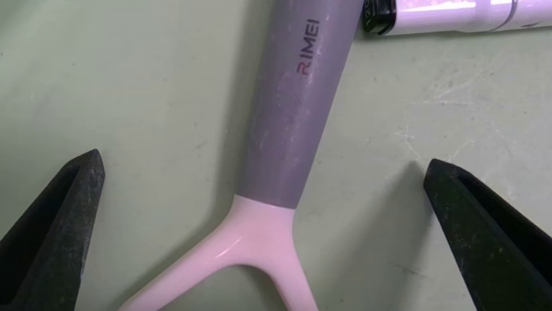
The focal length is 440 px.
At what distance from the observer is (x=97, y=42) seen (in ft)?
0.418

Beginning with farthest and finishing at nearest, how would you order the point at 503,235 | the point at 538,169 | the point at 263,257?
1. the point at 538,169
2. the point at 263,257
3. the point at 503,235

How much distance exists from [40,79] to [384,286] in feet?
0.391

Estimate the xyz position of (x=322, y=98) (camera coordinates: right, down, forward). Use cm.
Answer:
(1.2, -1.5, 11.7)

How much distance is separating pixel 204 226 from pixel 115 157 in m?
0.033

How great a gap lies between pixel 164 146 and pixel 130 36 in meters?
0.034

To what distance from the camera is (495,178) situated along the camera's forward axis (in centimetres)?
13.7

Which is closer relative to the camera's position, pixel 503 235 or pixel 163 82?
pixel 503 235

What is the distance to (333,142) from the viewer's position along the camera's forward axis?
0.132 meters

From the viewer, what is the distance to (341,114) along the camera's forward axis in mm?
134

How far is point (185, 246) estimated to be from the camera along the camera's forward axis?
0.125m

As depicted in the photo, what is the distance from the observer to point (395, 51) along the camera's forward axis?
137 mm

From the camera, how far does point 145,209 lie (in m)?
0.124

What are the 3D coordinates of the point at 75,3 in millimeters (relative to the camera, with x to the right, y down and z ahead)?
(-60, -45, 128)

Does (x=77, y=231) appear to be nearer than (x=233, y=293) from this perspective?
Yes

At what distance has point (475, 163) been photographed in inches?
5.38

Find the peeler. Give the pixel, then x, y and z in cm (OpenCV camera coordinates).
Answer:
(287,145), at (0.3, -0.2, 11.4)
